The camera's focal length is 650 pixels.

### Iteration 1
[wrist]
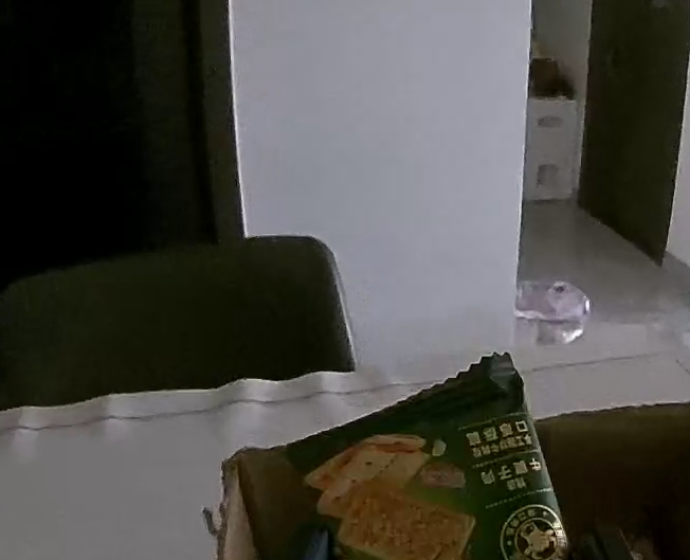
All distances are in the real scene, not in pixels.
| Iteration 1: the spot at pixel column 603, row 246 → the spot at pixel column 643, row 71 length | 2.9 ft |
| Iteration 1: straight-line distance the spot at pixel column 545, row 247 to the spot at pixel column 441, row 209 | 5.7 ft |

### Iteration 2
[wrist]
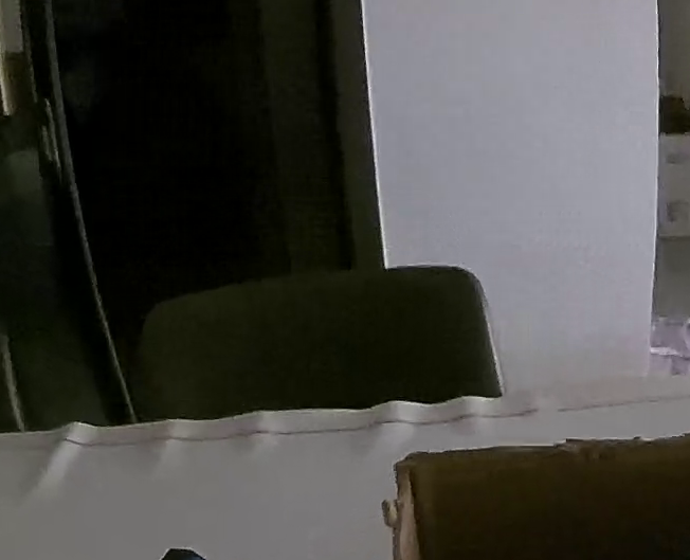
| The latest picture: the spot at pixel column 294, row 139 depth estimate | 4.8 ft |
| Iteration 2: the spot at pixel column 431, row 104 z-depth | 4.1 ft |
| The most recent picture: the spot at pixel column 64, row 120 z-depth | 4.7 ft |
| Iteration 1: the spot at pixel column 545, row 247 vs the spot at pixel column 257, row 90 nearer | The spot at pixel column 257, row 90 |
